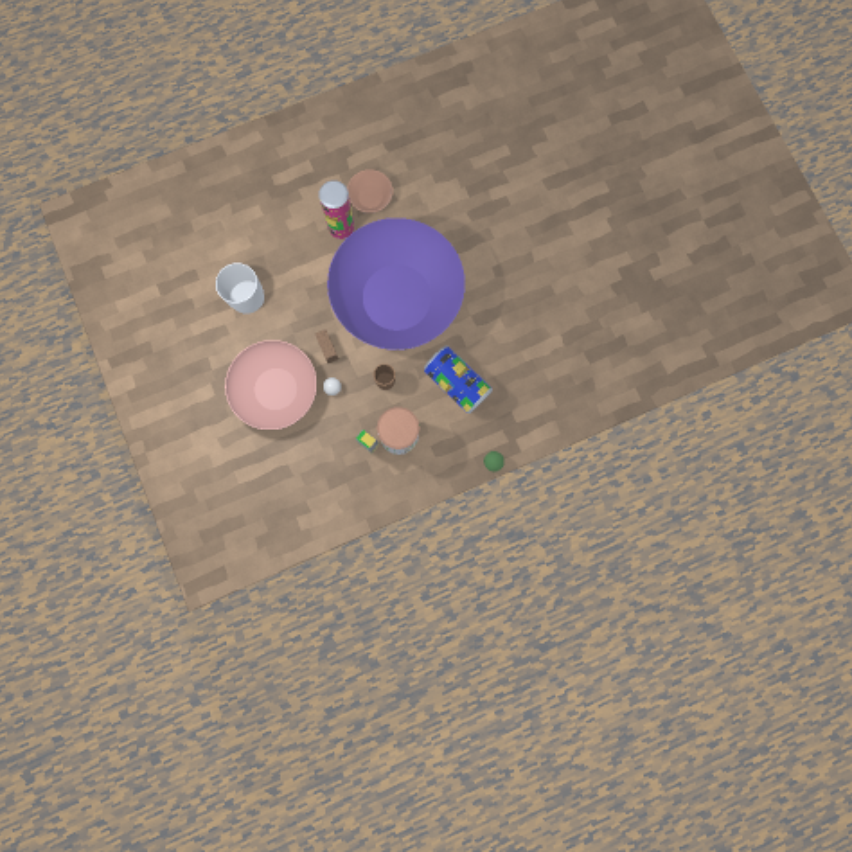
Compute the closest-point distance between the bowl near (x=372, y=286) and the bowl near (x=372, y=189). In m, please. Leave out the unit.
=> 0.067
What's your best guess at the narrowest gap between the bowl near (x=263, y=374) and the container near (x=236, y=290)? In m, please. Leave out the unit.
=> 0.072
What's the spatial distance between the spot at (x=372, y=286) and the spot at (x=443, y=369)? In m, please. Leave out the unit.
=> 0.231
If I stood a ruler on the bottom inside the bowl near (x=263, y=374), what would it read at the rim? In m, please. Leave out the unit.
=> 0.042
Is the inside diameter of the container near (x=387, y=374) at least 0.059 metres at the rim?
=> Nope
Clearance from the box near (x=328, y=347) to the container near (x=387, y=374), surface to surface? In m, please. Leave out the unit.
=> 0.080
